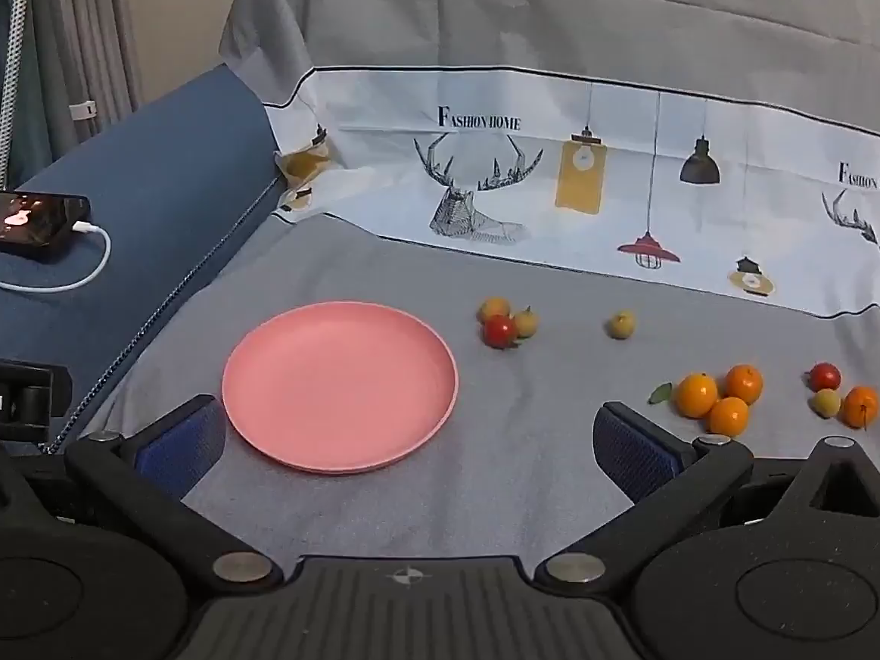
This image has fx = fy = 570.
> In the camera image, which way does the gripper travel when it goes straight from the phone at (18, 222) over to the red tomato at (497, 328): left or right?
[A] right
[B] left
[A] right
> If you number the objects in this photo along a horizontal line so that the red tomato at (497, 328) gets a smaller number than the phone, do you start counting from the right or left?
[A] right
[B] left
[A] right
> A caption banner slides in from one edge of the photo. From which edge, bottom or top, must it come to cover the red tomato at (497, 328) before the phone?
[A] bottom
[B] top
[A] bottom
